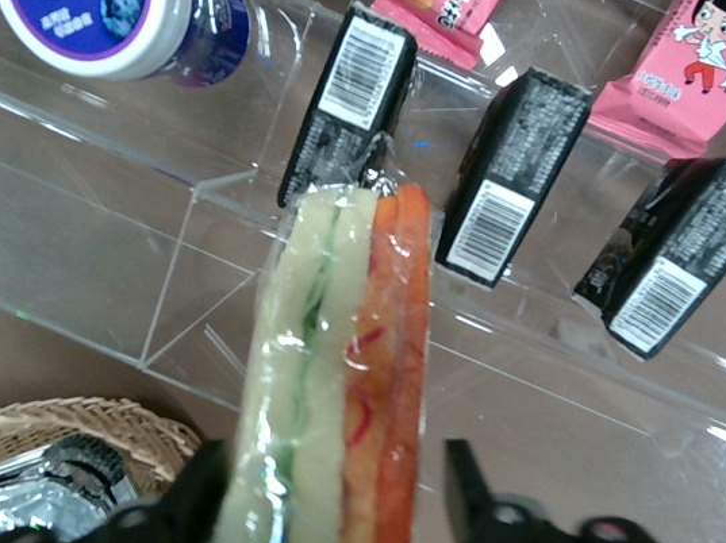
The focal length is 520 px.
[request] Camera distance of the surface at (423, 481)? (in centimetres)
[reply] The camera is 37.3 centimetres from the surface at (423, 481).
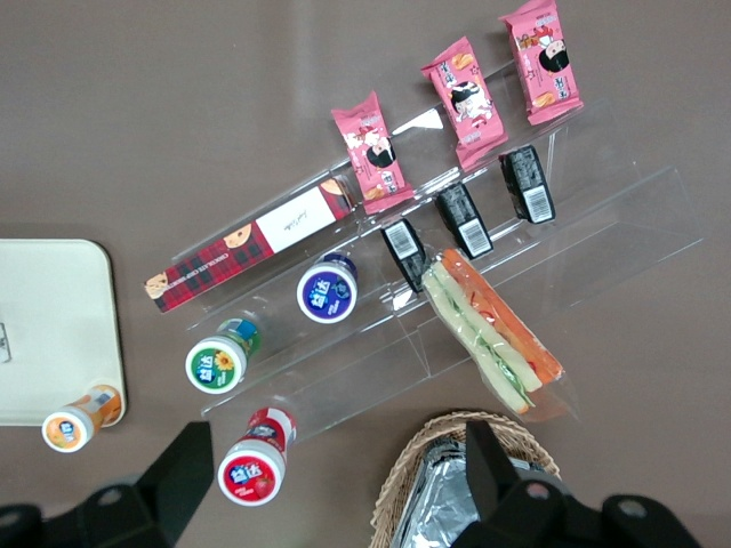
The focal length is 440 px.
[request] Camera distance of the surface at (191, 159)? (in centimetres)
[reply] The camera is 55.2 centimetres from the surface at (191, 159).
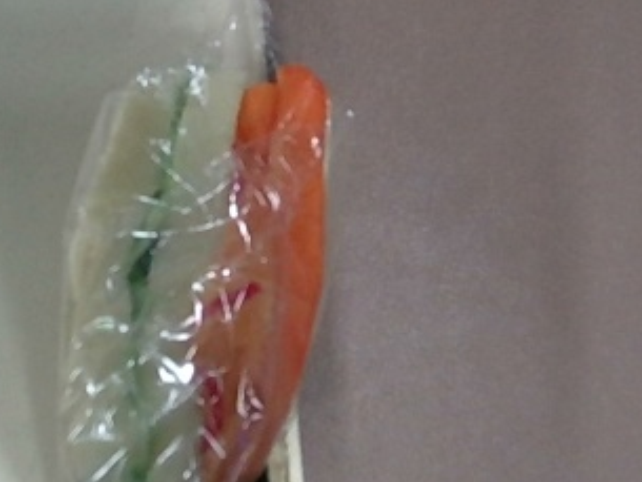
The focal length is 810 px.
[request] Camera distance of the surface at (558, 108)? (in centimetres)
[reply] The camera is 20.5 centimetres from the surface at (558, 108).
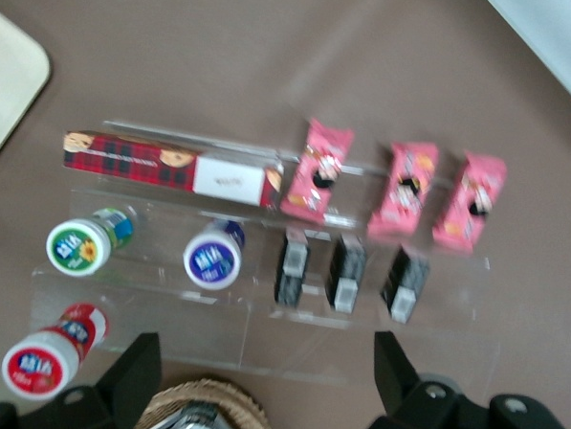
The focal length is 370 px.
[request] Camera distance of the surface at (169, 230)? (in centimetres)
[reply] The camera is 52.5 centimetres from the surface at (169, 230).
